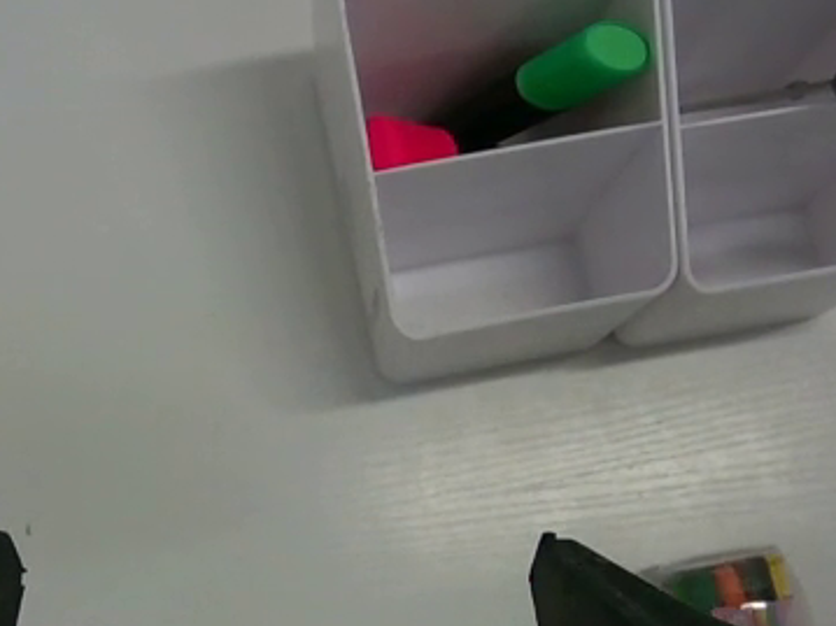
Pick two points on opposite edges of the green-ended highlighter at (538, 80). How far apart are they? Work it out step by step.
Real span: about 1.8 cm
Edges: (529, 61), (555, 113)
Span in the image = sqrt((555 - 529)^2 + (113 - 61)^2) = 58 px
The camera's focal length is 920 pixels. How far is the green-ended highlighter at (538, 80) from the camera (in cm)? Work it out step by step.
Depth = focal length * real span / span in the image = 920 * 1.8 / 58 = 28.6 cm
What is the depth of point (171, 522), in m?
0.347
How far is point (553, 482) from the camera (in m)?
0.350
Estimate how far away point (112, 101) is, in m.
0.376
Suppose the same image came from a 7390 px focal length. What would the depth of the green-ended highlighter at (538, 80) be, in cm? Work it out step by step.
Depth = focal length * real span / span in the image = 7390 * 1.8 / 58 = 229.3 cm
